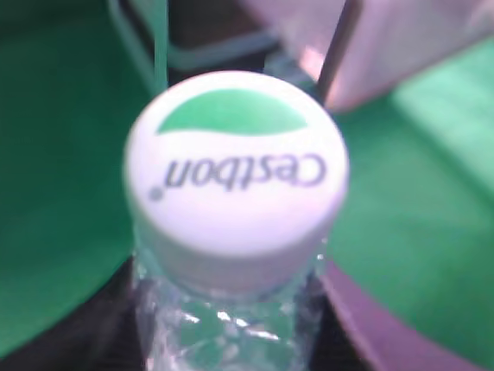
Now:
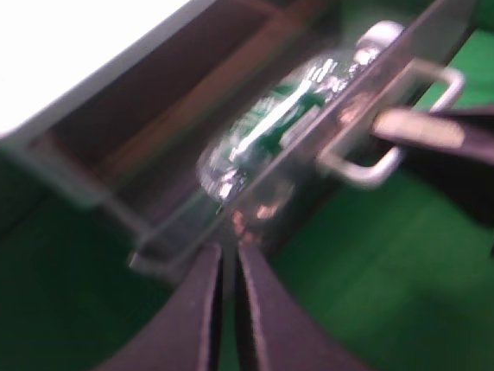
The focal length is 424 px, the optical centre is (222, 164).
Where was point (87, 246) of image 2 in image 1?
[122, 62]
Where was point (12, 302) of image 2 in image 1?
[35, 76]
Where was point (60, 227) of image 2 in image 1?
[99, 38]
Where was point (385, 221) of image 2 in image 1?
[395, 139]
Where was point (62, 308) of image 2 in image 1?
[85, 98]
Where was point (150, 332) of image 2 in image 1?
on the gripper
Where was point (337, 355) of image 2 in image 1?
on the gripper
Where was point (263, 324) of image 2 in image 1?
on the gripper
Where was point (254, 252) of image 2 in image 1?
on the gripper
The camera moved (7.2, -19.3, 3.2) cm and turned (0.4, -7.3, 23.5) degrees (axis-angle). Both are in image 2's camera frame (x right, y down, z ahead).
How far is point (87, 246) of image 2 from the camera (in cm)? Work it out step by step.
In image 1: (122, 62)
Lens distortion: small
Corrected for the turn = (122, 62) rotated by (-0.4, 7.3, -23.5) degrees = (146, 104)
Parallax in y = 104 − 246 = -142 px
Pixels from centre = 104 − 164 = -60 px
Depth = (focal length × move down − pixels from centre × move ahead) / parallax = (424 × (-19.3) − (-60) × 3.2) / (-142) = (-8183.2 − (-192)) / (-142) = -7991.2 / (-142) = 56.3 cm
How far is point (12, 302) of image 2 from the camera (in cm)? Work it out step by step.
In image 1: (35, 76)
Lens distortion: small
Corrected for the turn = (35, 76) rotated by (-0.4, 7.3, -23.5) degrees = (78, 150)
Parallax in y = 150 − 302 = -152 px
Pixels from centre = 150 − 164 = -14 px
Depth = (focal length × move down − pixels from centre × move ahead) / parallax = (424 × (-19.3) − (-14) × 3.2) / (-152) = (-8183.2 − (-44.8)) / (-152) = -8138.4 / (-152) = 53.5 cm
